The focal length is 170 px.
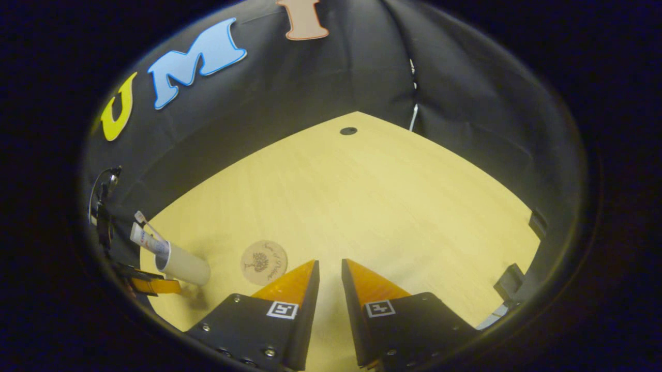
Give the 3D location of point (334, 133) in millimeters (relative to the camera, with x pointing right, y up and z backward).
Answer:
(28, 261, -523)

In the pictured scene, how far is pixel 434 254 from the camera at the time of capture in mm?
212

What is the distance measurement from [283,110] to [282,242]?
0.47 meters

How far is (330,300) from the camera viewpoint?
21.3 cm

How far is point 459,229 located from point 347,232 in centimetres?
19.9

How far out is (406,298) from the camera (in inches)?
2.81

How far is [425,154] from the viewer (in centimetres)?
36.2

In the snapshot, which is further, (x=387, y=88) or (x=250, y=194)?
(x=387, y=88)

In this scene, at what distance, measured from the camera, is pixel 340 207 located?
0.32 m

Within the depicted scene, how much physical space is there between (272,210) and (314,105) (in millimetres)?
444

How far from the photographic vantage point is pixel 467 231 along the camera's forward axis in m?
0.21

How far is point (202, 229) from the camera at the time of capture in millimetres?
375

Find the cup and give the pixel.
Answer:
[183,266]

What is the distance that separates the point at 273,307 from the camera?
0.225 feet

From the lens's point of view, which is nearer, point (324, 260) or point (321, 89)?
point (324, 260)

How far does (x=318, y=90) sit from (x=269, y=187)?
416 millimetres

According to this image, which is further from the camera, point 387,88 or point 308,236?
point 387,88

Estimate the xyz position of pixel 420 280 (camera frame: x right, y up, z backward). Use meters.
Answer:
(0.135, -0.127, -0.194)
